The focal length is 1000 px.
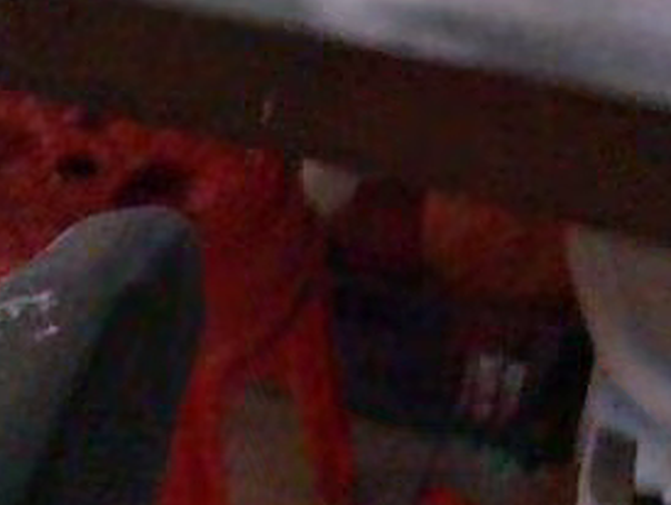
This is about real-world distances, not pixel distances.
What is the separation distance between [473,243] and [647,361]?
0.19 meters

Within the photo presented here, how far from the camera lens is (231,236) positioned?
0.62 metres

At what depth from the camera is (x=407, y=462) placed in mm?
1041

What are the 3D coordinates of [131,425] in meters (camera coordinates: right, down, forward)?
(-0.016, 0.014, 0.081)

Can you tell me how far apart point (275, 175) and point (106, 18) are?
1.075 ft

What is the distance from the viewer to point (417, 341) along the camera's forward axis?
922mm

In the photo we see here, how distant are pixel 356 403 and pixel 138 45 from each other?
69.9 centimetres

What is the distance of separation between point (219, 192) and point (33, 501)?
57.6cm

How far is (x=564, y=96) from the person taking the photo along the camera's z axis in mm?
291

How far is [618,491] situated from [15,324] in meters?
0.72

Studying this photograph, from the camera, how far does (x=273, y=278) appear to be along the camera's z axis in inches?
25.46

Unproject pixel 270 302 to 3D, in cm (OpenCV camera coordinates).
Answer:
(-4.0, 3.2, 64.3)

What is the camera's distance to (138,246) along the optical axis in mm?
87

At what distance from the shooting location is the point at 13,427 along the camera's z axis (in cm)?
6.5

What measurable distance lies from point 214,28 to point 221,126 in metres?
0.04

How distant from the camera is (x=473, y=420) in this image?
96.2 centimetres

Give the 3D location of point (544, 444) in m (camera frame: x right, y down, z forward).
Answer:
(0.206, 0.188, 0.970)

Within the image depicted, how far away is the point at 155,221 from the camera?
0.09 meters
